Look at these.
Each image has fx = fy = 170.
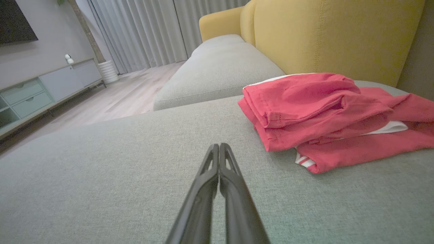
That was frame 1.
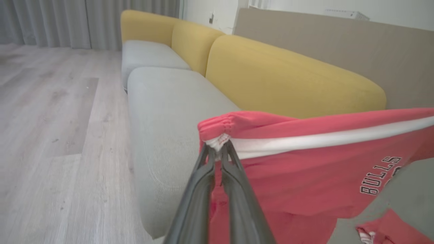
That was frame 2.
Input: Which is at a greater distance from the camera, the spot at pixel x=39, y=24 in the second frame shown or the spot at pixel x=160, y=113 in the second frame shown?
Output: spot at pixel x=39, y=24 in the second frame shown
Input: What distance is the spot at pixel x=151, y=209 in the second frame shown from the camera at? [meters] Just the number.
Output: 0.468
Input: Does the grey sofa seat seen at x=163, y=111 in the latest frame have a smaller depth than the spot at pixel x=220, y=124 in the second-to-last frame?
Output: No
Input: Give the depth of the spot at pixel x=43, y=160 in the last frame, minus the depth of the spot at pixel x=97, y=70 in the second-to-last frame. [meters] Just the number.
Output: -1.893
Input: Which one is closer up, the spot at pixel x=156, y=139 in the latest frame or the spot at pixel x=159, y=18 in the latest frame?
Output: spot at pixel x=156, y=139 in the latest frame
